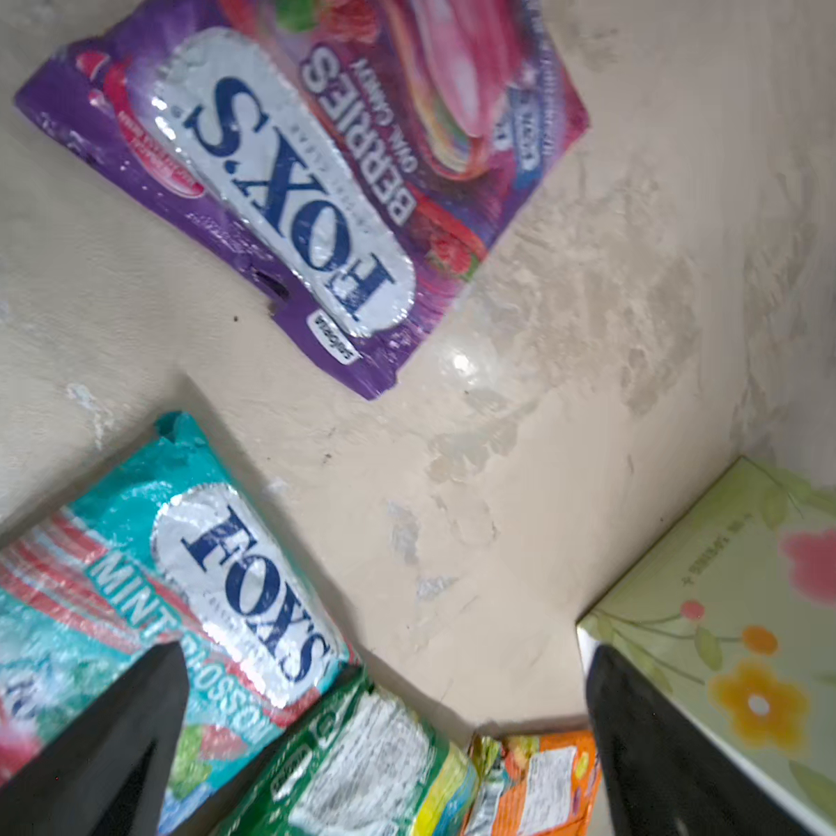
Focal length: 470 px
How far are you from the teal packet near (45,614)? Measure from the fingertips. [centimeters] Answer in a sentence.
The teal packet near (45,614) lies roughly 10.8cm from the fingertips.
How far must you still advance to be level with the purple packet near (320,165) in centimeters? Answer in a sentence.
Measured along the approach axis, the fingertips are short of the purple packet near (320,165) by 9.3cm.
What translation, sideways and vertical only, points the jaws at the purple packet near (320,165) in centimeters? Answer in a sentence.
To face the purple packet near (320,165) head-on, the hand should translate 1.7cm left and 8.5cm up.
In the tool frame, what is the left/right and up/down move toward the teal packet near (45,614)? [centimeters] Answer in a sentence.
The alignment correction needed for the teal packet near (45,614) in the gripper's own frame is 9.8cm left and 2.6cm down.
